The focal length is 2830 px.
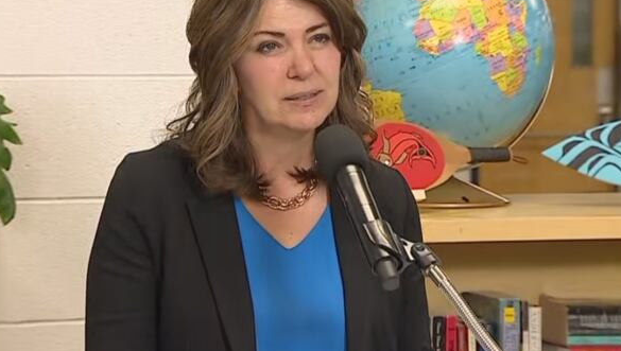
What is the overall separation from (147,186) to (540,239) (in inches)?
43.8

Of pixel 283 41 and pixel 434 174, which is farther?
pixel 434 174

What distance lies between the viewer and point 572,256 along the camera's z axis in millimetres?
4740

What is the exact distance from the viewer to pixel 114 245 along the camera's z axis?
3.21m

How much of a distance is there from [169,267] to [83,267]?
1252 millimetres

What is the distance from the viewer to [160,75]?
4519 millimetres

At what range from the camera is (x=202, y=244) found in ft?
10.7

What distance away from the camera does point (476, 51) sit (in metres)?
4.38

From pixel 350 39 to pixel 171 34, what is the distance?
4.19 ft

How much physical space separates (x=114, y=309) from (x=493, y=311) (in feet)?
4.74

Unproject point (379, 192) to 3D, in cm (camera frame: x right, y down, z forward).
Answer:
(8, 2, 346)

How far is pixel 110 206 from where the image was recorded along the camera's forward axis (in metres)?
3.27

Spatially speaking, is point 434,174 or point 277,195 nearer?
point 277,195

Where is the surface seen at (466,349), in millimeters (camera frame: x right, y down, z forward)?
(248, 276, 4494)

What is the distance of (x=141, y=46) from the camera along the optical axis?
448 centimetres

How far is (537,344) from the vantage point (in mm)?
4524

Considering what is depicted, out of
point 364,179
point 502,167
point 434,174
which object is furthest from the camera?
point 502,167

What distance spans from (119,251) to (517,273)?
1.61 metres

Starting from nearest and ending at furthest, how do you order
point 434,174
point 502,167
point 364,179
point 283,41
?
point 364,179, point 283,41, point 434,174, point 502,167

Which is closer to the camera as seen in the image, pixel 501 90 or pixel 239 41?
pixel 239 41

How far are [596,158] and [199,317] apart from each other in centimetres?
136

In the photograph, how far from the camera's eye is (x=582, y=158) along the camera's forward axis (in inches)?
175

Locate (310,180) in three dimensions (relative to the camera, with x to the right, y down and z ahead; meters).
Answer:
(0.00, 0.01, 3.40)
